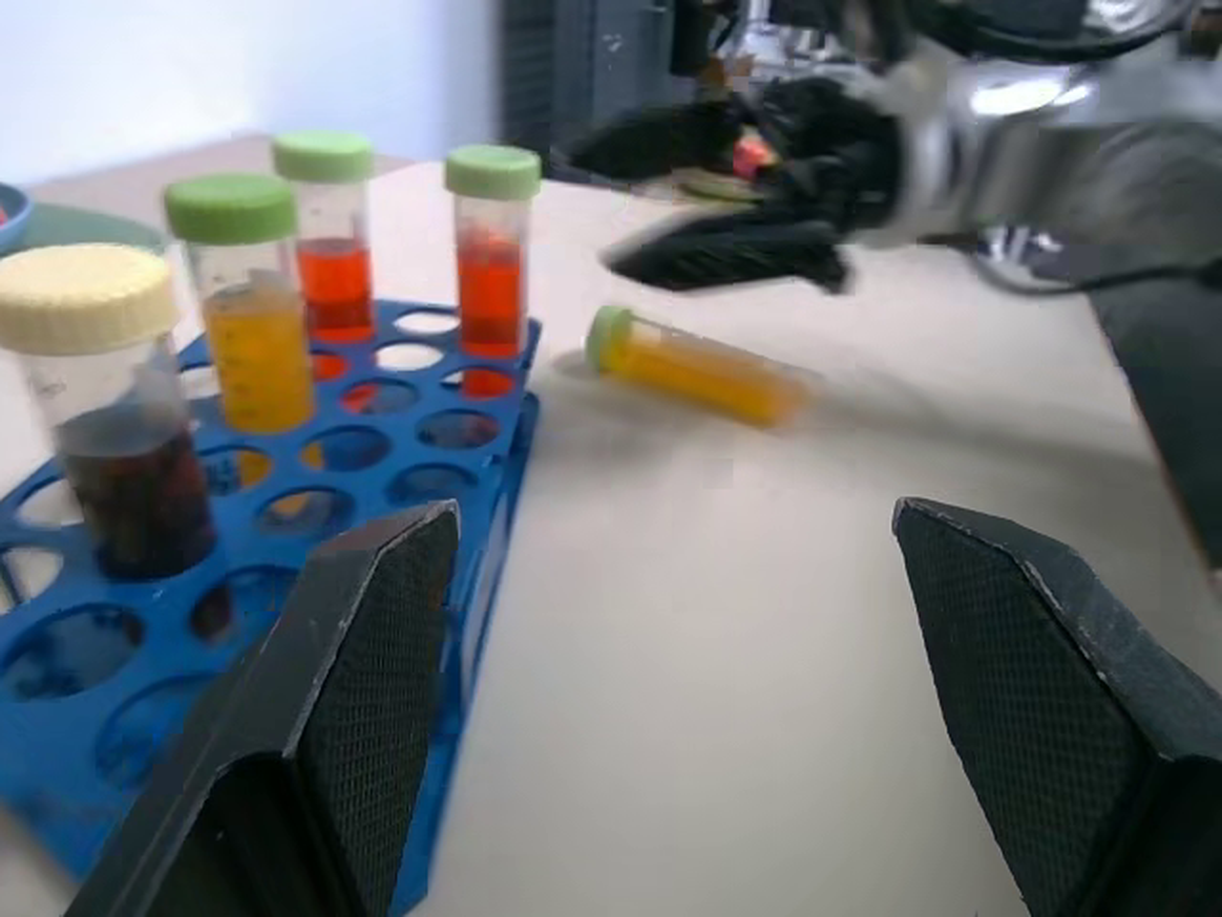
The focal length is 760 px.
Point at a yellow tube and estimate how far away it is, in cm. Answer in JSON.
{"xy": [695, 365], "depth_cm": 37.0}
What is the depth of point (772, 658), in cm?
23.8
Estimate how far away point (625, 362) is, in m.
0.382
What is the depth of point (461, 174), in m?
0.271
